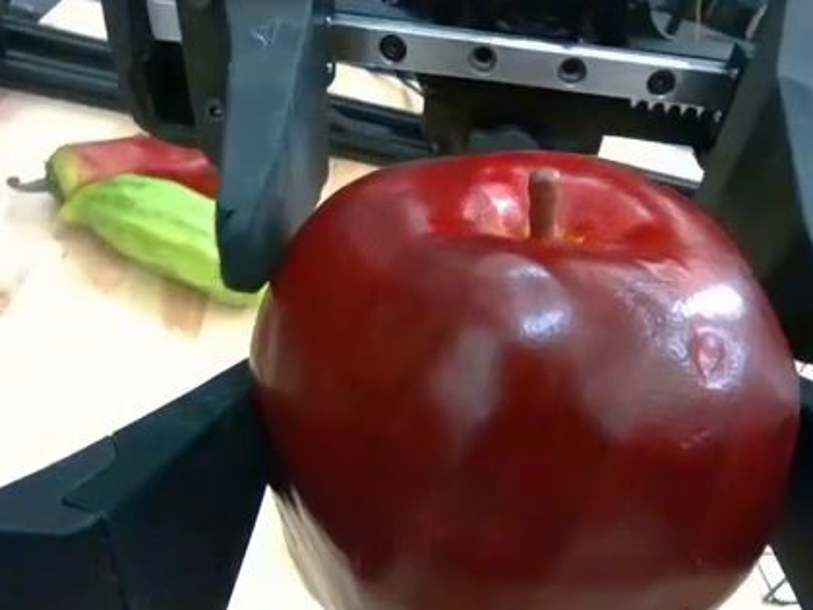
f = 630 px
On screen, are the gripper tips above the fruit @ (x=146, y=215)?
no
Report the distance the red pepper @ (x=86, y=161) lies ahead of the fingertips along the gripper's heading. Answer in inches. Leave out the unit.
10.4
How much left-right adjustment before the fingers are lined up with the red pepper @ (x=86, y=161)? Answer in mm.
223 left
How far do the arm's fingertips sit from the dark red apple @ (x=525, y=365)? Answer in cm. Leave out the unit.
4.5
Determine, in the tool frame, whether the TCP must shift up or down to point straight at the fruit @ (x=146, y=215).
down
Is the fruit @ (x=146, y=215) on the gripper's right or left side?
left
